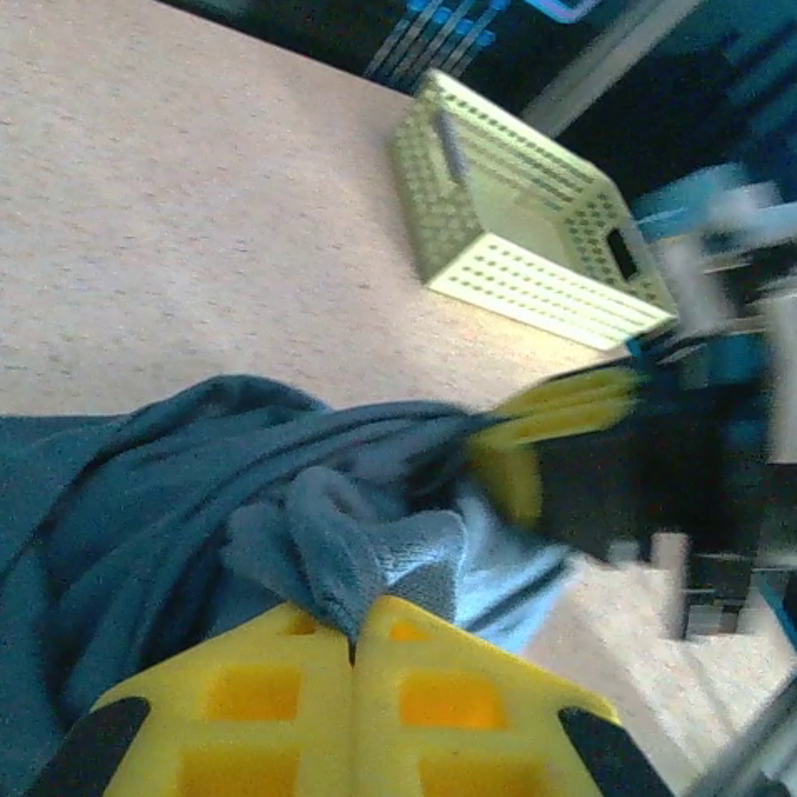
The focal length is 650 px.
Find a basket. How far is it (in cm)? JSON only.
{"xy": [549, 275], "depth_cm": 56.2}
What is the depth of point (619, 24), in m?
0.77
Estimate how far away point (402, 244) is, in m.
0.58
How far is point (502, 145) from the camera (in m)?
0.68
